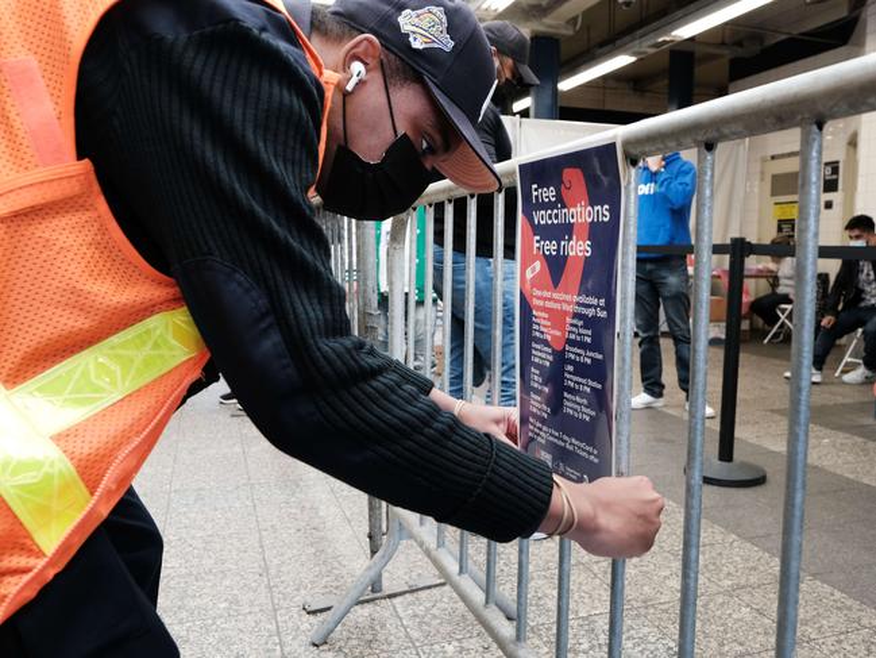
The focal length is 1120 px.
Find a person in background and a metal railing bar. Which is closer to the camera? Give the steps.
Person in background: pixel (483, 247), depth ~ 361.7 cm
Metal railing bar: pixel (494, 346), depth ~ 265.8 cm
Compare the depths: 265.8 < 361.7
Answer: metal railing bar
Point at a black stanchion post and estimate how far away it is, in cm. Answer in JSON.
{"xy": [730, 381], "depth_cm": 421.7}
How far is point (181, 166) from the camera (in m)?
1.95
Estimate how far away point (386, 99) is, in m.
2.19
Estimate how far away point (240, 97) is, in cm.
195.0
